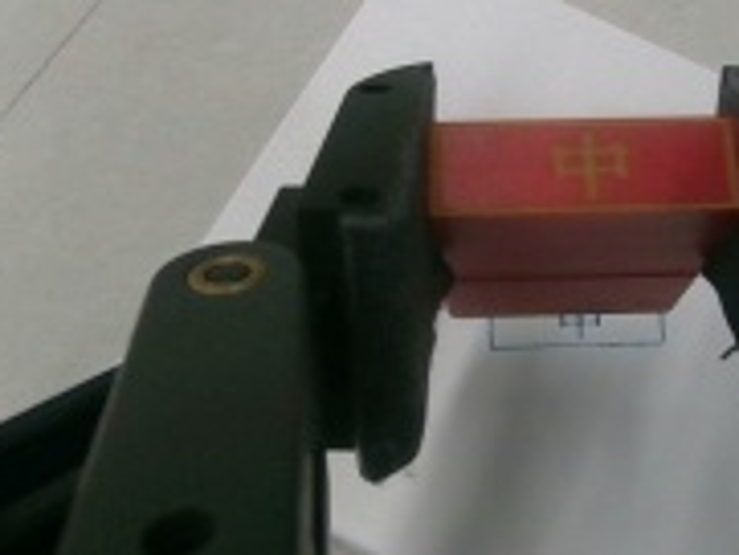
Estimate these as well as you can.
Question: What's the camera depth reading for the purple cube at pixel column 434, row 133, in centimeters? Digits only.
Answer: not in view

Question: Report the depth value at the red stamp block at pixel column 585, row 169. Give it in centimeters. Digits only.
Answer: 9.7

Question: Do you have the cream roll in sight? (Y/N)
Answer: N

